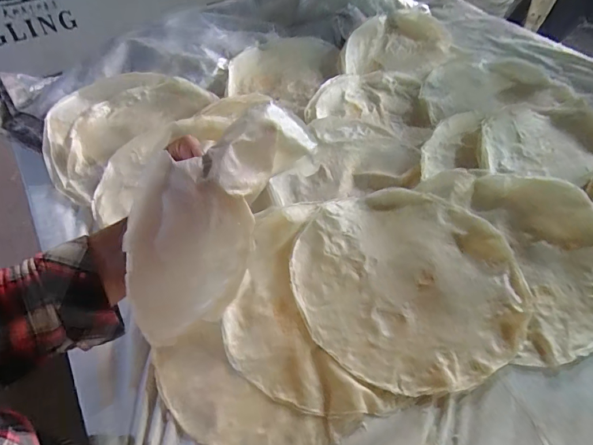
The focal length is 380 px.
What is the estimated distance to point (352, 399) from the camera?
48.5 centimetres

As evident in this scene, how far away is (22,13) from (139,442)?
192.1 centimetres

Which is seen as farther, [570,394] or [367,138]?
[367,138]

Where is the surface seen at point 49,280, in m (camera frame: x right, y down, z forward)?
(-0.207, 0.048, 0.317)

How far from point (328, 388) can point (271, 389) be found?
7.5 cm

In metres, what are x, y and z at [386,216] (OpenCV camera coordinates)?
(0.161, -0.011, 0.677)

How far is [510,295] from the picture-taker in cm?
56.5

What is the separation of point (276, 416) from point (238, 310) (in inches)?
5.98

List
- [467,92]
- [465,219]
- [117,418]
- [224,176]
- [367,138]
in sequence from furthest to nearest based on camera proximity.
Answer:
[467,92], [367,138], [465,219], [117,418], [224,176]

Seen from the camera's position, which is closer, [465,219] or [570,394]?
[570,394]

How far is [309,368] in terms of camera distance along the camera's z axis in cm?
51.1

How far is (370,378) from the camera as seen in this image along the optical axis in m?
0.503

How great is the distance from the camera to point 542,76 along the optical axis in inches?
36.05

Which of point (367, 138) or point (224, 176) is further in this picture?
point (367, 138)

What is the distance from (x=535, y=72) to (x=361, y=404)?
0.893 m

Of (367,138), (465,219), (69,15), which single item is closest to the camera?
(465,219)

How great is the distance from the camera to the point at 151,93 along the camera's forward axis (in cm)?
80.6

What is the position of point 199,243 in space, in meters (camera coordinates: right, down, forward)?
(-0.082, 0.018, 0.320)

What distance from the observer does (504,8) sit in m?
2.077

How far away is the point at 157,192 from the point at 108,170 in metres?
0.461

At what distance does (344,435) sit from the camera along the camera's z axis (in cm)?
46.6

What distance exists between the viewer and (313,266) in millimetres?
597

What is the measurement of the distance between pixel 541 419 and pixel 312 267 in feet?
1.169
